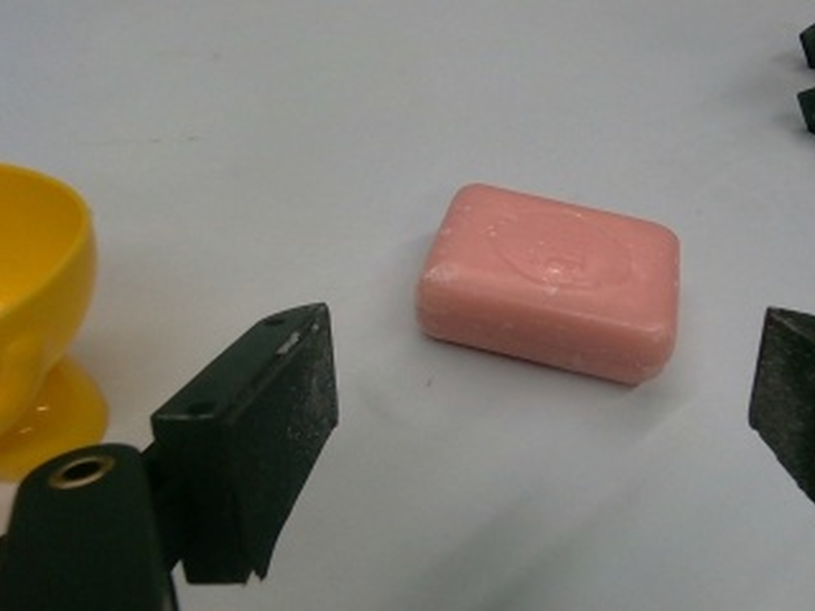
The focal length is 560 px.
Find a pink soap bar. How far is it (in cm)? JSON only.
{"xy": [551, 281], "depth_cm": 16.1}
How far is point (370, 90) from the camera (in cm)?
26.6
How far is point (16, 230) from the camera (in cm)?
13.3
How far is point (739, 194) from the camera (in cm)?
24.3
